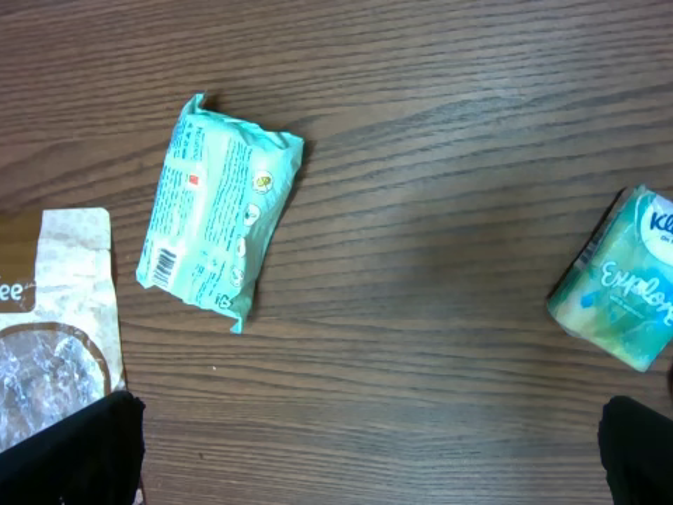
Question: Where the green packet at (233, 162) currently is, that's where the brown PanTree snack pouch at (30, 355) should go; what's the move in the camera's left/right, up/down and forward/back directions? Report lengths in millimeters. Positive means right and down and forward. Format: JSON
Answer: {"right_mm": 155, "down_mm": -117, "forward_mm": -59}

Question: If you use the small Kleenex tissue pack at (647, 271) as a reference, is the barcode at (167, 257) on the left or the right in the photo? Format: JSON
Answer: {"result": "left"}

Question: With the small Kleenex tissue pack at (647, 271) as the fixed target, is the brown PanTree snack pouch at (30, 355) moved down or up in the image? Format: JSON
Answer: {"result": "up"}

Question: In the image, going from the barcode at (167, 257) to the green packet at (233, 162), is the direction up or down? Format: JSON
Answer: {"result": "up"}

